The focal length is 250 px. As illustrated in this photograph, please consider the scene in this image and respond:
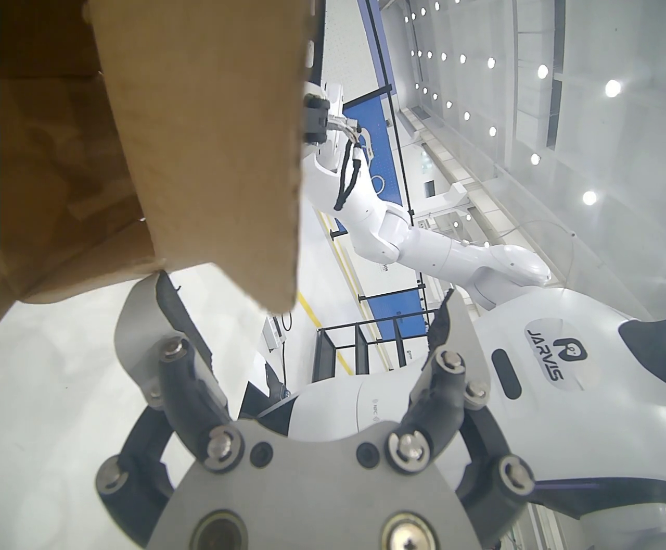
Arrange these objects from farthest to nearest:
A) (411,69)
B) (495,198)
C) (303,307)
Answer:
(411,69) → (495,198) → (303,307)

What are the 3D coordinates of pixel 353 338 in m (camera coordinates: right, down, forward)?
(0.420, 0.703, 2.967)

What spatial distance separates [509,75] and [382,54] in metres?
3.03

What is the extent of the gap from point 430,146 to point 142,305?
684.6 centimetres

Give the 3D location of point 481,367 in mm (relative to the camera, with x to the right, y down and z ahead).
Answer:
(57, 31, 85)

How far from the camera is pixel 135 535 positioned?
5.1 cm

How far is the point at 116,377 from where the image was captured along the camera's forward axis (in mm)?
242

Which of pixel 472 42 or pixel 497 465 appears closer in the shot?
pixel 497 465

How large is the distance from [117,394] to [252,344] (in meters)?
0.25

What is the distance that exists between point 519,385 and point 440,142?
6769mm

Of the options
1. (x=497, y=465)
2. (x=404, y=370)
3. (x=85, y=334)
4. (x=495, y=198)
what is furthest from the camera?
(x=495, y=198)

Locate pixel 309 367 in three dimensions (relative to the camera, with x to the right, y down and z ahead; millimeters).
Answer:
(-73, 720, 2042)

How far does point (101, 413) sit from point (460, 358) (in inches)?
12.02

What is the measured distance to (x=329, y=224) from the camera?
3.47m

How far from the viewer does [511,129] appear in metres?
4.02

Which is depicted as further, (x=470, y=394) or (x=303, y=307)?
(x=303, y=307)

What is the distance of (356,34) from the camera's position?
2.13 metres

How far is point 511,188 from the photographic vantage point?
4.34 meters

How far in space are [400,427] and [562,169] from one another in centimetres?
504.5

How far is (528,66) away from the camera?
10.609ft

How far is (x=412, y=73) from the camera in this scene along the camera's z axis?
5459mm

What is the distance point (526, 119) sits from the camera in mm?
3663
